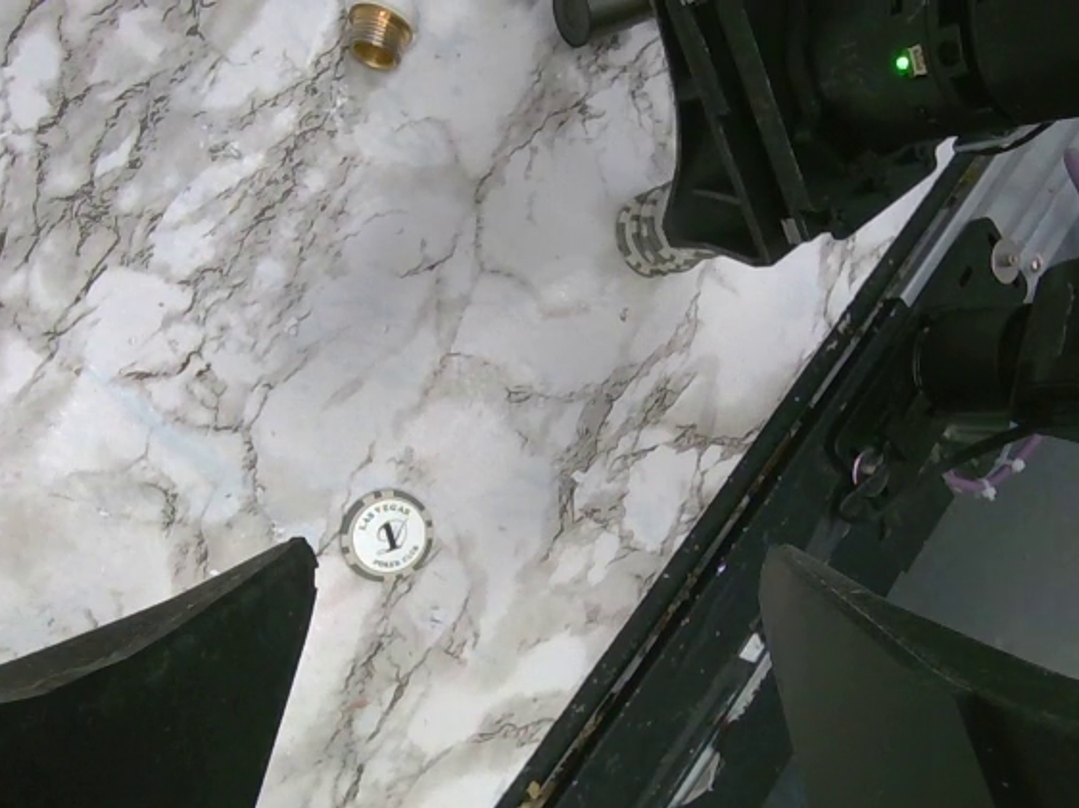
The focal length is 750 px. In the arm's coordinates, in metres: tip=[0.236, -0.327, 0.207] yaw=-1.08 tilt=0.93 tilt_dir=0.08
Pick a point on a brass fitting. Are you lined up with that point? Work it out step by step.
Brass fitting: at (381, 29)
Going straight down, the gripper lands at: (341, 495)
Gap right in the image ≈ 0.011 m
Gap up in the image ≈ 0.180 m
Image right, in the arm's axes = (cos(yaw), sin(yaw)) = (cos(-1.08), sin(-1.08)) = (0.471, -0.882)
Image up, in the arm's axes = (-sin(yaw), cos(yaw)) = (0.882, 0.471)
Move = gap right × image right + gap up × image up = 0.011 × (0.471, -0.882) + 0.180 × (0.882, 0.471) = (0.164, 0.075) m
Goal = tip + move = (0.236, -0.327) + (0.164, 0.075) = (0.400, -0.252) m
Length of the move = √(0.164² + 0.075²) = 0.180 m
Lined up (within 0.02 m)? 0.180 ≥ 0.02, so no
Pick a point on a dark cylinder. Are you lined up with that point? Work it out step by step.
Dark cylinder: at (582, 29)
Going straight down, the gripper lands at: (341, 495)
Gap right in the image ≈ 0.101 m
Gap up in the image ≈ 0.204 m
Image right, in the arm's axes = (cos(yaw), sin(yaw)) = (cos(-1.08), sin(-1.08)) = (0.471, -0.882)
Image up, in the arm's axes = (-sin(yaw), cos(yaw)) = (0.882, 0.471)
Move = gap right × image right + gap up × image up = 0.101 × (0.471, -0.882) + 0.204 × (0.882, 0.471) = (0.227, 0.007) m
Goal = tip + move = (0.236, -0.327) + (0.227, 0.007) = (0.463, -0.320) m
Length of the move = √(0.227² + 0.007²) = 0.227 m
Lined up (within 0.02 m)? 0.227 ≥ 0.02, so no
